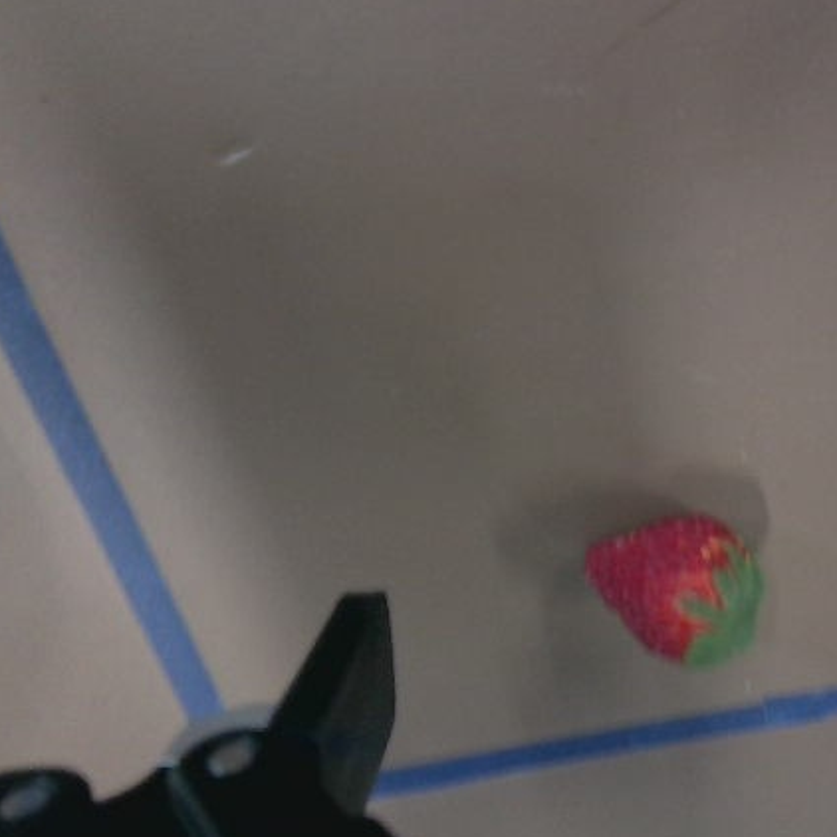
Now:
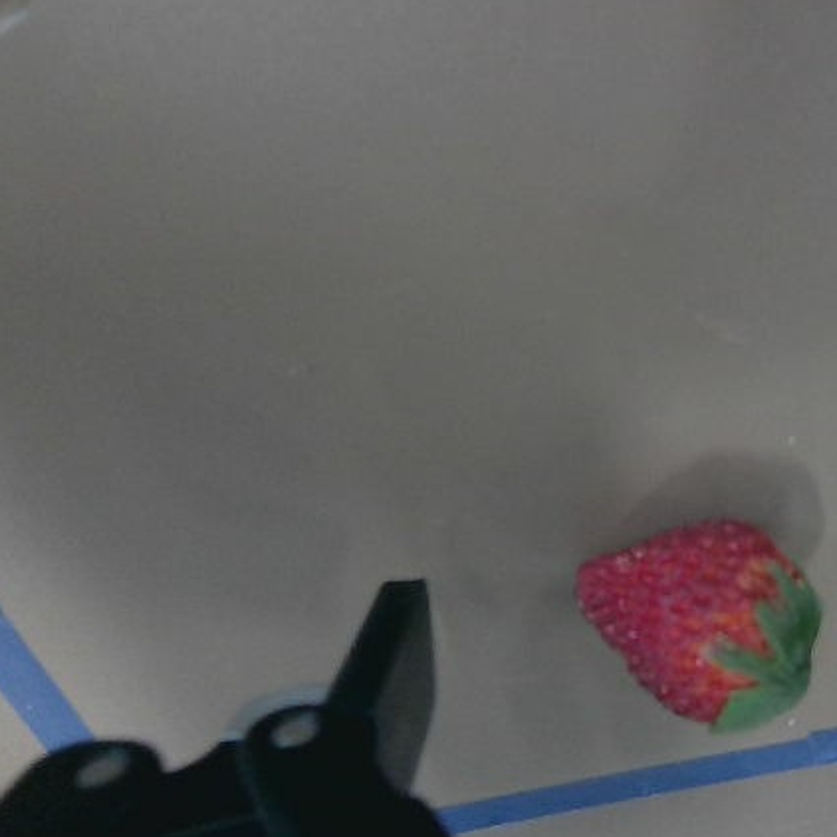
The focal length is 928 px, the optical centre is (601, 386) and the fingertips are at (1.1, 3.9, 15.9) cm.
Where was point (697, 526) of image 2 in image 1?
[673, 516]
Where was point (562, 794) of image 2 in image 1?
[570, 745]
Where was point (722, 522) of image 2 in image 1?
[691, 513]
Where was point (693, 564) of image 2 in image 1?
[670, 543]
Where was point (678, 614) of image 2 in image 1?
[658, 579]
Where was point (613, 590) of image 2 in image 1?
[612, 562]
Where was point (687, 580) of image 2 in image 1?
[665, 554]
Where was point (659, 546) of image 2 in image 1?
[646, 531]
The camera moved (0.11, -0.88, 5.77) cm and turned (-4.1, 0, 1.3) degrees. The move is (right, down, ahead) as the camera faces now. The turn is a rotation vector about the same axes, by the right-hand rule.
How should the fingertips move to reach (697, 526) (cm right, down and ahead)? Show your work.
Match in image 1: (673, 516)
Lens distortion: small
Corrected for the turn = (673, 516) rotated by (4.1, 0, -1.3) degrees = (675, 447)
Shift in y = 447 - 526 = -79 px
Pixels from centre = 447 - 386 = 61 px
Depth = (focal length × move down - pixels from centre × move ahead) / shift = (928 × (-0.88) - 61 × 5.77) / (-79) = (-816.64 - 351.97) / (-79) = -1168.61 / (-79) = 14.8 cm
Right of the camera = (x - centre x) × depth / focal length = (697 - 601) × 14.8 / 928 = 1.5 cm
Down from the camera = (y - centre y) × depth / focal length = (526 - 386) × 14.8 / 928 = 2.2 cm
Offset = (right, down, depth) - fingertips = (1.5, 2.2, 14.8) - (1.1, 3.9, 15.9) = (0.4, -1.7, -1.1) cm
Between the fingers? no
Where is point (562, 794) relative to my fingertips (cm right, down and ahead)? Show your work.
Match in image 1: (570, 745)
Lens distortion: small
Corrected for the turn = (570, 745) rotated by (4.1, 0, -1.3) degrees = (578, 671)
Shift in y = 671 - 794 = -123 px
Pixels from centre = 671 - 386 = 285 px
Depth = (focal length × move down - pixels from centre × move ahead) / shift = (928 × (-0.88) - 285 × 5.77) / (-123) = (-816.64 - 1644.45) / (-123) = -2461.09 / (-123) = 20.0 cm
Right of the camera = (x - centre x) × depth / focal length = (562 - 601) × 20.0 / 928 = -0.8 cm
Down from the camera = (y - centre y) × depth / focal length = (794 - 386) × 20.0 / 928 = 8.8 cm
Offset = (right, down, depth) - fingertips = (-0.8, 8.8, 20.0) - (1.1, 3.9, 15.9) = (-1.9, 4.9, 4.1) cm
Between the fingers? no
